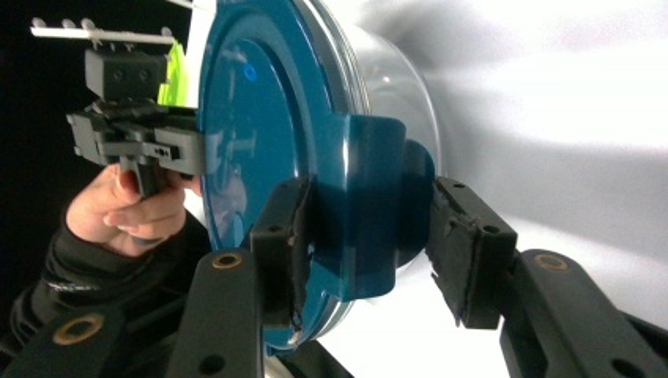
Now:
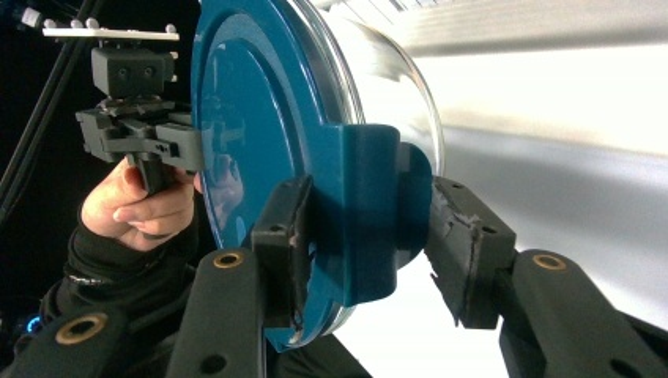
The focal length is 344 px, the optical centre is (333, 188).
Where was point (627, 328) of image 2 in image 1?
on the gripper
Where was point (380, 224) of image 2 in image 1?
moved
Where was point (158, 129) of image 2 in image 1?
moved
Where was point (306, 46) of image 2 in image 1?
moved
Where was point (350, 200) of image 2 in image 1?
moved
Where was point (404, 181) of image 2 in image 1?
moved
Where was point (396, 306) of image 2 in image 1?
hidden
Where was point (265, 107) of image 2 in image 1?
moved
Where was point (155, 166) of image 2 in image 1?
moved
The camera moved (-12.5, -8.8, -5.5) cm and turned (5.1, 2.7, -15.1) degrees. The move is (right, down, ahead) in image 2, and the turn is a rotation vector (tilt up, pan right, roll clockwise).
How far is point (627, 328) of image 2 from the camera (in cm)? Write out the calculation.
In image 1: it moves with the camera, so can't triangulate
Depth by eye ≈ 5.1 cm
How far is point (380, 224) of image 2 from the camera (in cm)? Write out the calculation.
In image 1: it moved, so can't triangulate
Depth by eye ≈ 9.2 cm
